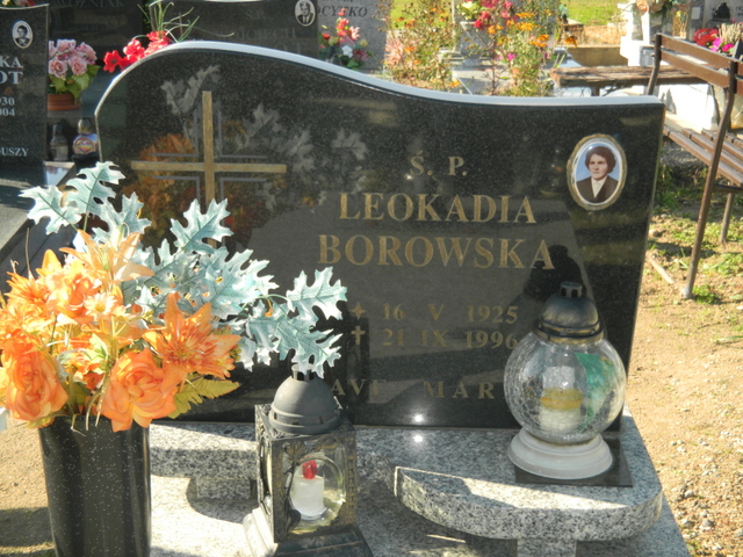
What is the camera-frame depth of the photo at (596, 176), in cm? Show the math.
Edge pixels: (596, 134), (596, 210)
True span across the view ≈ 12.5 cm
Span in the image = 210 − 134 = 76 px
Focal length ≈ 1180 px
Distance = focal length × true span / span in the image = 1180 × 12.5 / 76 = 194.1 cm
